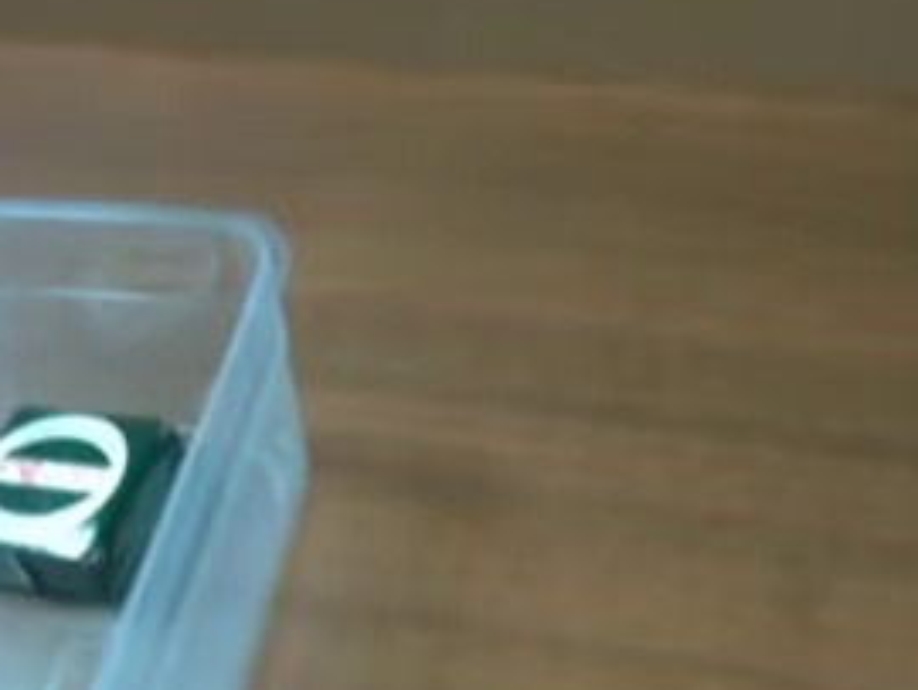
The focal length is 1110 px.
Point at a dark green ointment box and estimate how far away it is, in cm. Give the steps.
Location: (42, 535)
Endpoints: (40, 596), (72, 412)
Apparent size = sqrt((72 - 40)**2 + (596 - 412)**2) = 187 px
Real size ~ 6.7 cm
Distance = focal length * real size / apparent size = 1110 * 6.7 / 187 = 39.8 cm
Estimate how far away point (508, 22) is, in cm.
56.3
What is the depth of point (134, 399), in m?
0.42
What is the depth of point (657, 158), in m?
0.53
